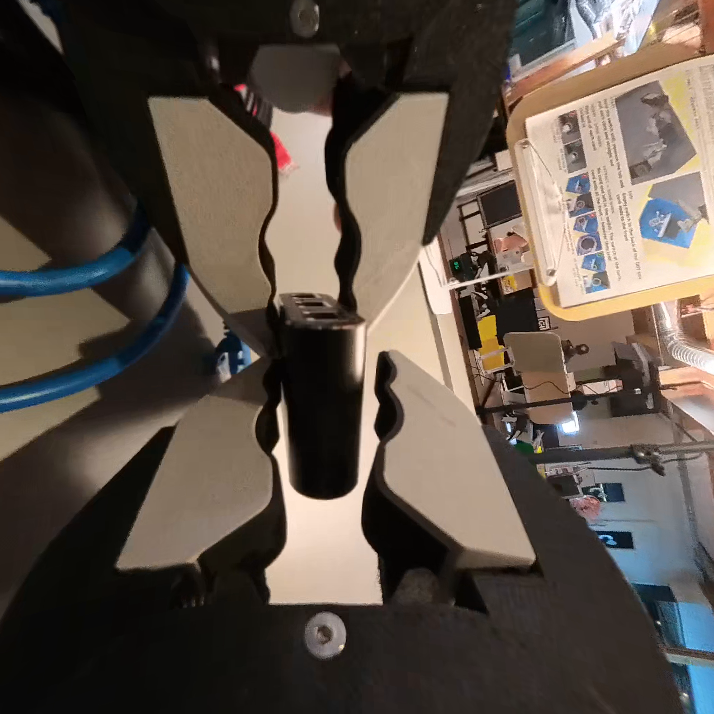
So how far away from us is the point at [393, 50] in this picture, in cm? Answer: around 9.4 cm
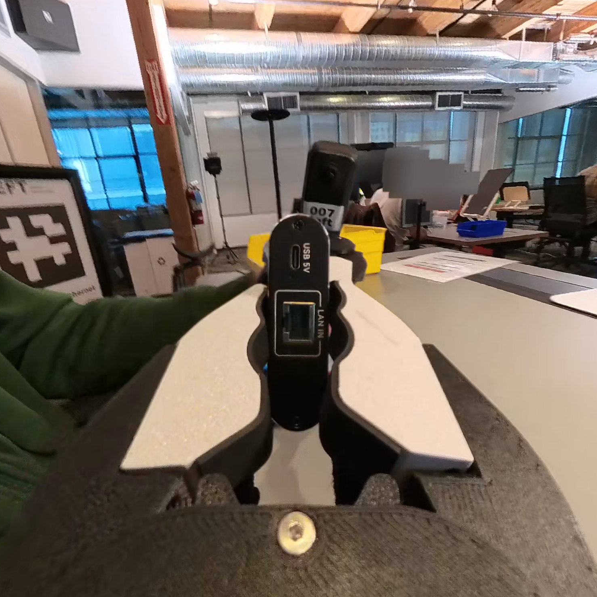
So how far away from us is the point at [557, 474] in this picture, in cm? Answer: around 21.2 cm
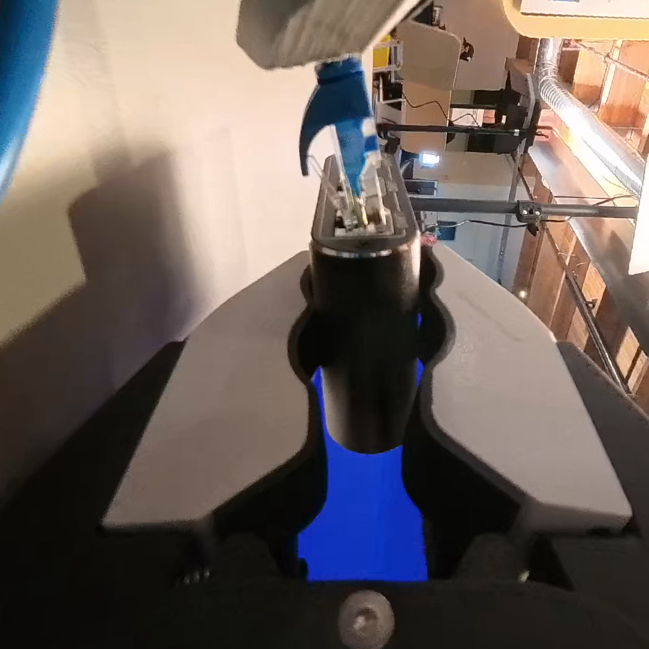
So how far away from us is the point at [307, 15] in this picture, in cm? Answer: around 5.9 cm
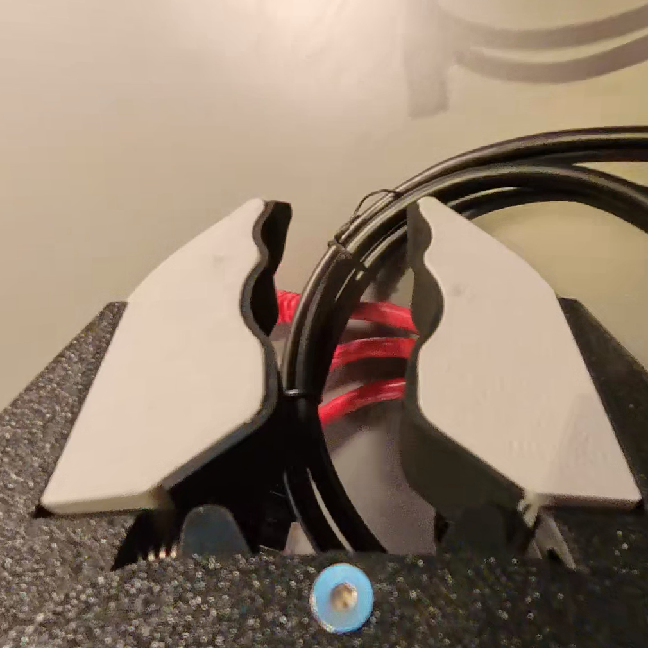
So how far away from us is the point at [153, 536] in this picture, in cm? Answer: around 7.0 cm
